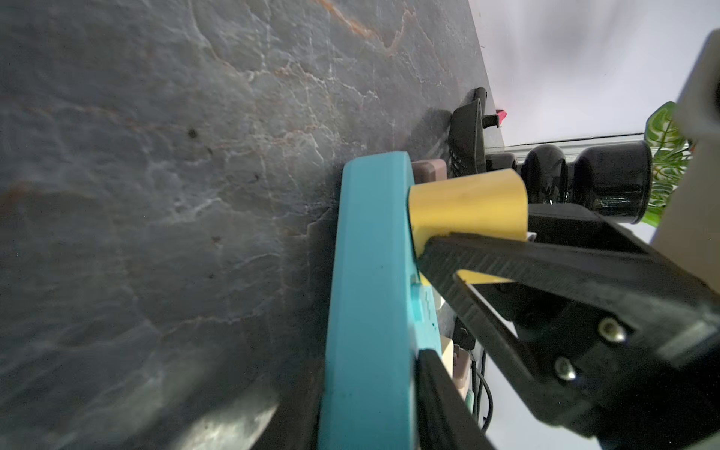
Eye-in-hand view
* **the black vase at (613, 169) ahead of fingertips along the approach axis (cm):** 21.2
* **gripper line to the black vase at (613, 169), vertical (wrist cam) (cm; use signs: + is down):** -1.0
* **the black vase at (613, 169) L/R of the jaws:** right
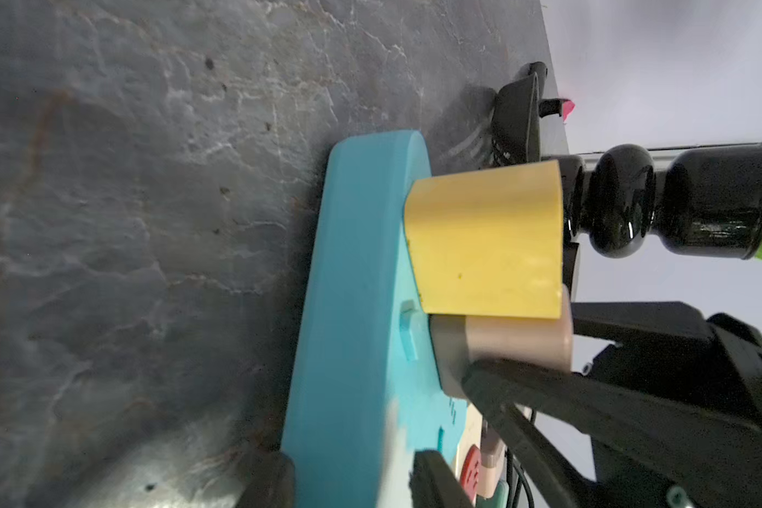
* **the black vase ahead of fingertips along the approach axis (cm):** 22.3
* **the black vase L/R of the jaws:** right
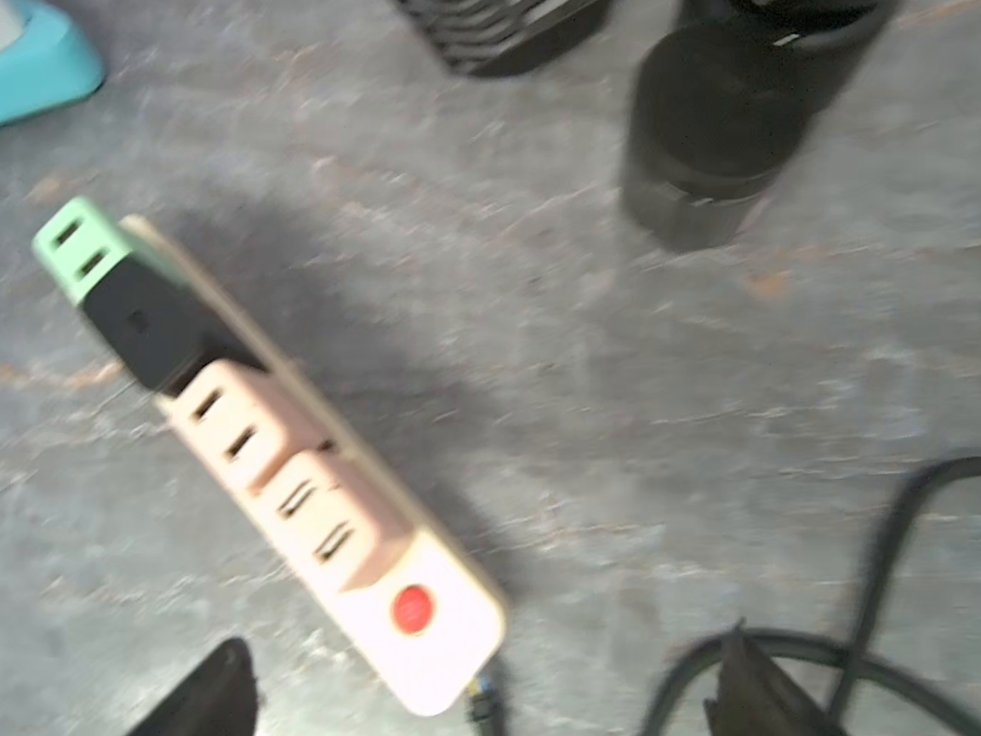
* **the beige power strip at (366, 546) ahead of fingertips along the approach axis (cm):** 7.3
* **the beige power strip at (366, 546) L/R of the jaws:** left
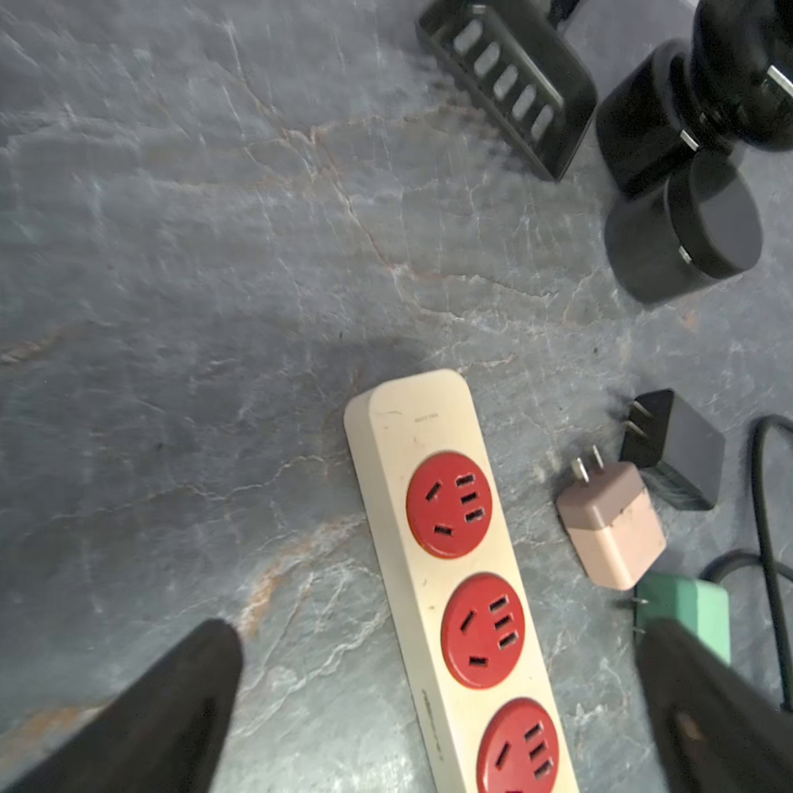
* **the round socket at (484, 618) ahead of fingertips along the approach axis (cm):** 4.7
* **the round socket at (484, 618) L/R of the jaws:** right
